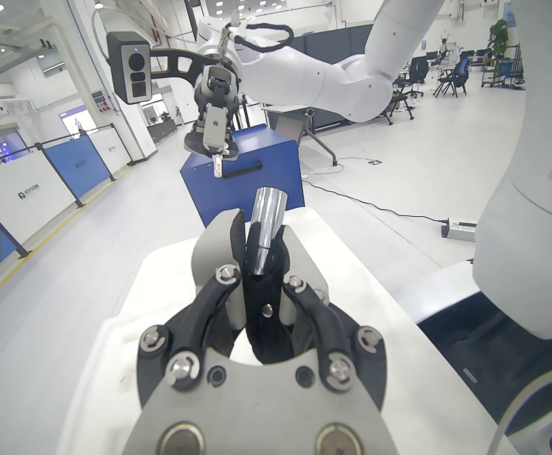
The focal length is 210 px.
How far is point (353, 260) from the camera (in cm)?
48.1
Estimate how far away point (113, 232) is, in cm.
236.2
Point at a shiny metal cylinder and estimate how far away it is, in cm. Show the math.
Pixel: (271, 201)
Opposite edges: (255, 274), (273, 188)
Apparent size = sqrt((273 - 255)**2 + (274 - 188)**2) = 88 px
Actual size ~ 5.1 cm
Depth = focal length * actual size / apparent size = 210 * 5.1 / 88 = 12.2 cm
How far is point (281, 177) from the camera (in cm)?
73.6
